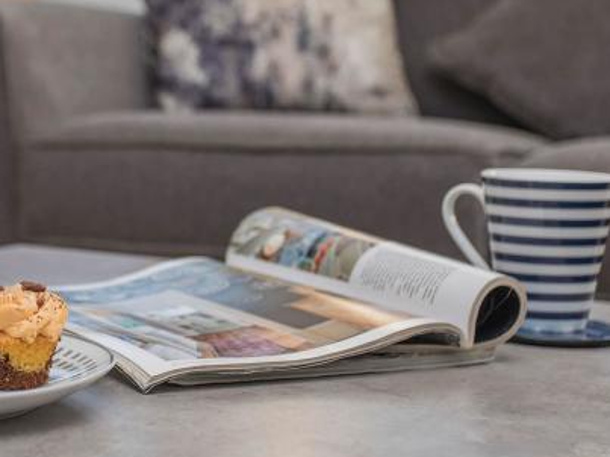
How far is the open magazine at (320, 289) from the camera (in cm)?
86.0
